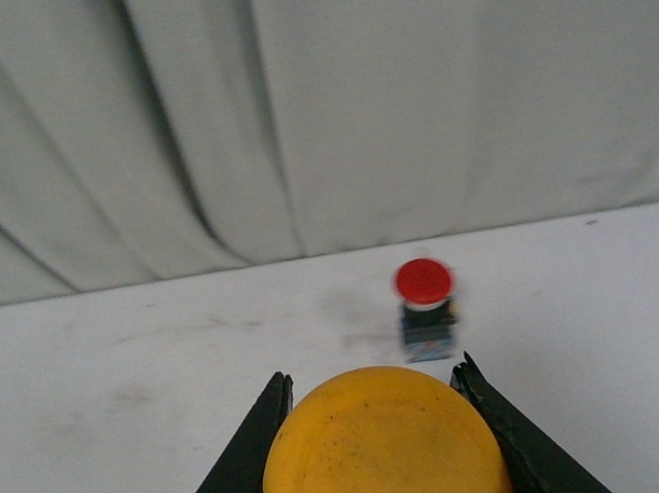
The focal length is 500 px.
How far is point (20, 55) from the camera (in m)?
0.275
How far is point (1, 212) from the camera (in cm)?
37.6
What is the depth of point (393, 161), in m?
0.355
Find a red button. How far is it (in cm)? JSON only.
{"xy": [424, 280], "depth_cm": 31.4}
